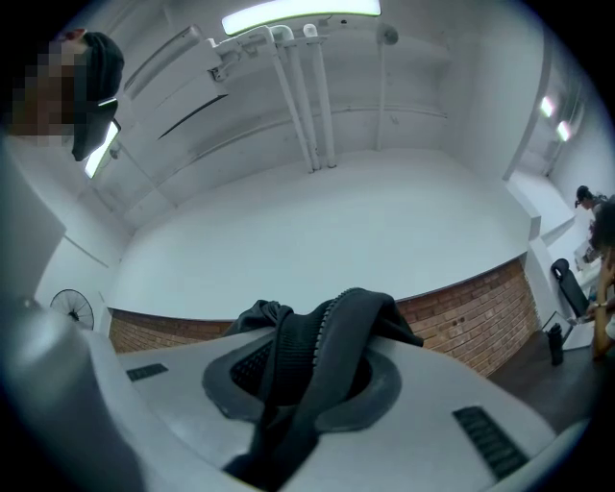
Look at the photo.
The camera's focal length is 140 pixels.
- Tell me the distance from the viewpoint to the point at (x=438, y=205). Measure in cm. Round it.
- The distance between the lens and the point at (x=438, y=205) is 90 centimetres.
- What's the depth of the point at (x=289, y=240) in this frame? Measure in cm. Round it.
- From the viewpoint of this photo, the point at (x=289, y=240) is 100 centimetres away.
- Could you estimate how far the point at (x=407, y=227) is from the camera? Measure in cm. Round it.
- From the viewpoint of this photo, the point at (x=407, y=227) is 87 centimetres away.
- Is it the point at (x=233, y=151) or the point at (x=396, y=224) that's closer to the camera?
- Of the point at (x=396, y=224) and the point at (x=233, y=151), the one nearer the lens is the point at (x=396, y=224).
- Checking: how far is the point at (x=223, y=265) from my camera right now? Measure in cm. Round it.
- Looking through the camera, the point at (x=223, y=265) is about 100 centimetres away.
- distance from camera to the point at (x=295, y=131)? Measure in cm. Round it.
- As far as I can tell, the point at (x=295, y=131) is 130 centimetres from the camera.
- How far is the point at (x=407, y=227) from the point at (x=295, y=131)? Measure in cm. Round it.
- The distance separating the point at (x=407, y=227) and the point at (x=295, y=131) is roughly 145 centimetres.
